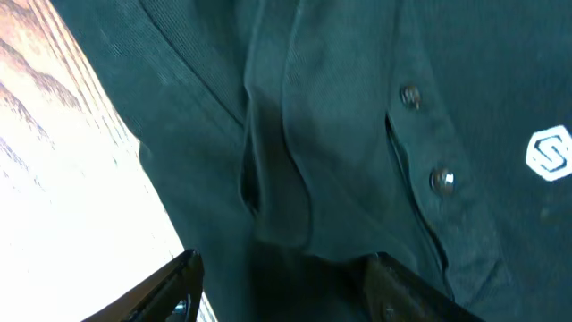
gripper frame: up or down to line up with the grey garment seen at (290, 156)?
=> up
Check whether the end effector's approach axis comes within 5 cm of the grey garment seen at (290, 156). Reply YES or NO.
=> YES
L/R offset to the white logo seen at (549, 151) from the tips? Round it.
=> right: 12 cm
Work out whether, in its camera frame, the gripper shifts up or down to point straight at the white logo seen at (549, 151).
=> up
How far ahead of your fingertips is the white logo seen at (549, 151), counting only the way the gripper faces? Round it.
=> about 5 cm
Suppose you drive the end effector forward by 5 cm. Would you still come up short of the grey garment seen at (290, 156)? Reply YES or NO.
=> NO
